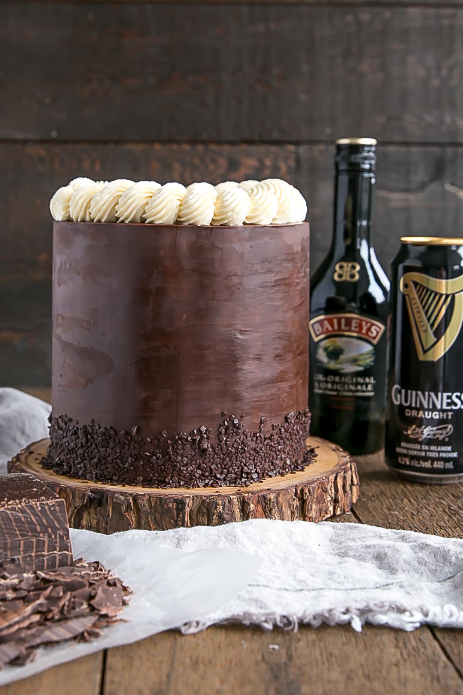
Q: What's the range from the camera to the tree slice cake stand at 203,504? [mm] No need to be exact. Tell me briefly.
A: The camera is separated from the tree slice cake stand at 203,504 by 764 millimeters.
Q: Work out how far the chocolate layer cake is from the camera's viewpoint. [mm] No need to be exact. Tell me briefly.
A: From the lens, the chocolate layer cake is about 783 millimeters away.
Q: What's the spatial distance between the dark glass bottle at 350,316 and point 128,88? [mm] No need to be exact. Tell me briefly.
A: The distance from the dark glass bottle at 350,316 to point 128,88 is 411 millimeters.
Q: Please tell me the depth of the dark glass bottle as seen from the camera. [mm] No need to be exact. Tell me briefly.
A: The estimated depth of the dark glass bottle from the camera is 923 millimeters.
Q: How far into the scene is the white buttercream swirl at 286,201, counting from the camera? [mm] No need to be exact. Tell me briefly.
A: Along the camera's viewing axis, the white buttercream swirl at 286,201 is 812 millimeters out.
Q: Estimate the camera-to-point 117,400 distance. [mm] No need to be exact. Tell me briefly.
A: In this image, the depth of point 117,400 is roughly 791 millimeters.
